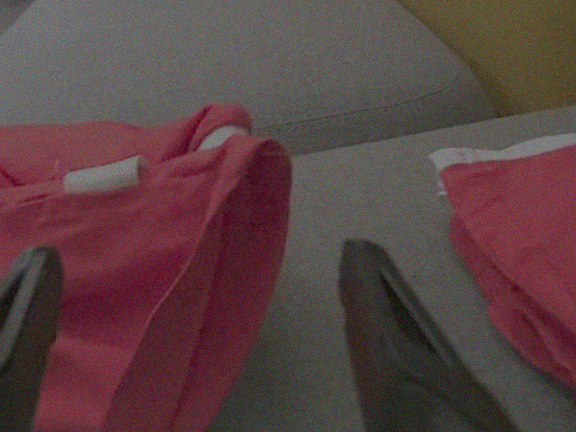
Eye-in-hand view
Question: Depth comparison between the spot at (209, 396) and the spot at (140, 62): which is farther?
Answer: The spot at (140, 62).

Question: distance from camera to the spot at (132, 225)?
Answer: 0.212 m.

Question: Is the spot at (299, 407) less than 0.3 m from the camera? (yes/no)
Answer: Yes.

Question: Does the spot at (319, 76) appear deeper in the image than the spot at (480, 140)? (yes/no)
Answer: Yes.

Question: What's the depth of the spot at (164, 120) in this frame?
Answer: 0.568 m.

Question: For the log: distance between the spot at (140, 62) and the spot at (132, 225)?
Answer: 0.476 m.

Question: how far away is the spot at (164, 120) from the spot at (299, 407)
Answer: 0.385 m.

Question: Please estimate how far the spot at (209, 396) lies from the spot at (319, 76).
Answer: 0.428 m.

